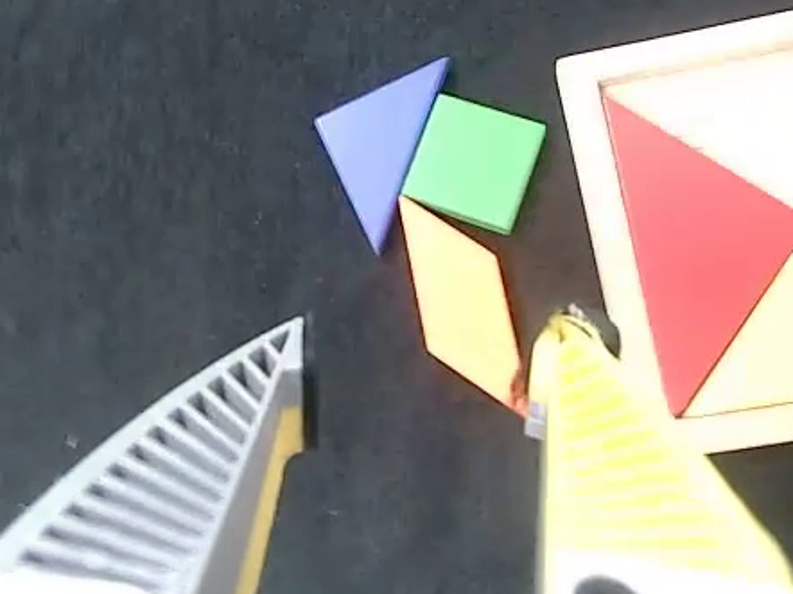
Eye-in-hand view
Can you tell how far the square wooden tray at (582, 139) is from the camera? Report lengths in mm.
245 mm
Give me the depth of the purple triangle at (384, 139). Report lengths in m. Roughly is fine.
0.25 m
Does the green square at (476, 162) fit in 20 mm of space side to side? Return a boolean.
false
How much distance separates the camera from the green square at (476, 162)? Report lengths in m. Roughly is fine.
0.25 m
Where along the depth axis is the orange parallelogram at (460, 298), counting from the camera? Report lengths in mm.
237 mm
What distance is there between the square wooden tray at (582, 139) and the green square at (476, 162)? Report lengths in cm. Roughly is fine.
3 cm
